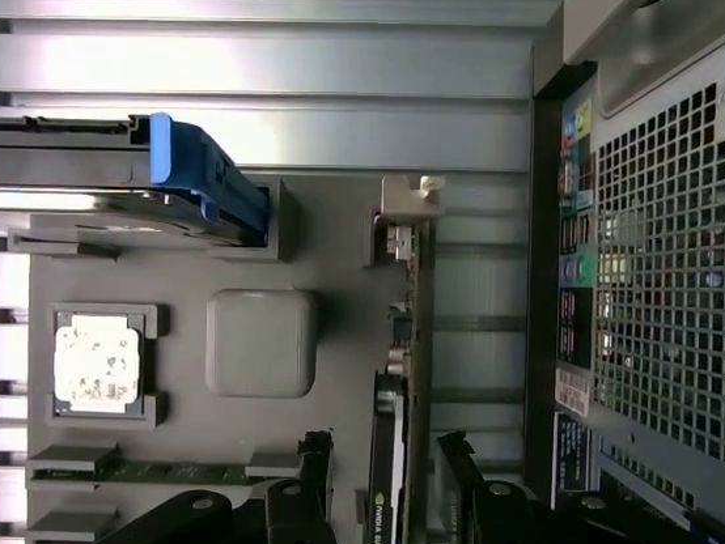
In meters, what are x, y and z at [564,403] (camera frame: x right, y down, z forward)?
(0.100, 0.065, 0.253)

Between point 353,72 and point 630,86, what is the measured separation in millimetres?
139

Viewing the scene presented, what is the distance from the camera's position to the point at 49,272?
0.911 ft

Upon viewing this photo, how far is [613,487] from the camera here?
0.244 metres

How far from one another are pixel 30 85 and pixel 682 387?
1.128 feet

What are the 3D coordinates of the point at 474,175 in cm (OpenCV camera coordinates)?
(6.1, -5.3, 28.6)

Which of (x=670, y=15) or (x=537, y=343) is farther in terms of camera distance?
(x=537, y=343)

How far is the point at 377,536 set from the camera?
0.202m

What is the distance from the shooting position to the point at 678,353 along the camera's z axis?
168 mm

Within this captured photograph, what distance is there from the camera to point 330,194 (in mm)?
280

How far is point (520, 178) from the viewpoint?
28.6 centimetres

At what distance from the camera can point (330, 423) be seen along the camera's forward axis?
278 millimetres

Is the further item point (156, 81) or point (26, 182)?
point (156, 81)

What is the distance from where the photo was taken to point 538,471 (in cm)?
26.5

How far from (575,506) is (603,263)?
145mm

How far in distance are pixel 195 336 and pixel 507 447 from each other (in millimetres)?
182

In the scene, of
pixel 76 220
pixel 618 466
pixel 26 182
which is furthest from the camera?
pixel 618 466

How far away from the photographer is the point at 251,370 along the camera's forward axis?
13.7 centimetres

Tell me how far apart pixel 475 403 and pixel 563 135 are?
0.149m

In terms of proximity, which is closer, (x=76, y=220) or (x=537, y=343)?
(x=76, y=220)

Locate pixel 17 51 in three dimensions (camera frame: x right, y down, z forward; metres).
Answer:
(-0.193, -0.123, 0.288)

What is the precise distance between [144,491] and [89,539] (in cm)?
3.4

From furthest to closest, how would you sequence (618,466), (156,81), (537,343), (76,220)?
(156,81) > (537,343) > (618,466) > (76,220)
